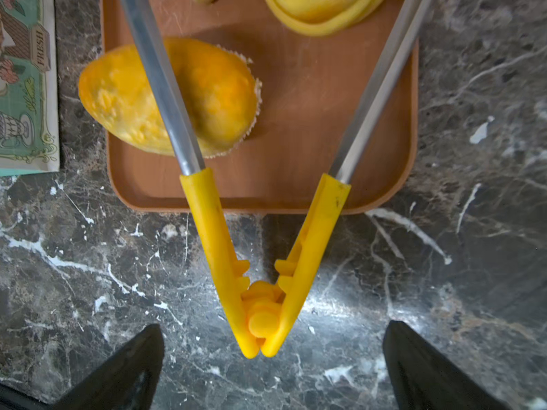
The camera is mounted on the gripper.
need to line the fingers up with the brown tray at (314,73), which way, left or right? right
What advance is still needed to bring the fingertips level with the brown tray? (Unit: centimeters) 10.4
Up or down from the gripper's aim in the wrist cam: how far to the brown tray? (Unit: centimeters) 9.2 up
